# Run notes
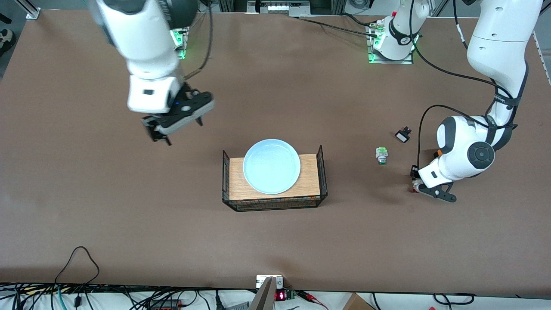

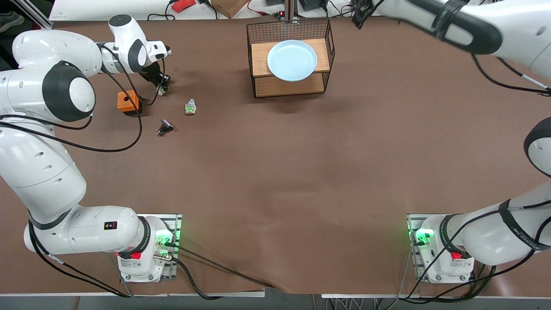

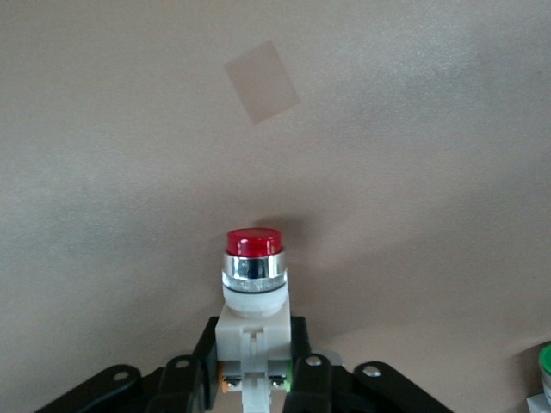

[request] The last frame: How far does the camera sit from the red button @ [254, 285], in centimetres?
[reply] 13 centimetres
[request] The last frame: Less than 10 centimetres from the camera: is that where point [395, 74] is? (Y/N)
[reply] N
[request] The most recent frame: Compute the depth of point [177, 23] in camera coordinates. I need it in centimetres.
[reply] 14 centimetres
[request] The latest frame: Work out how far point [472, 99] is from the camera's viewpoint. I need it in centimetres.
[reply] 15 centimetres
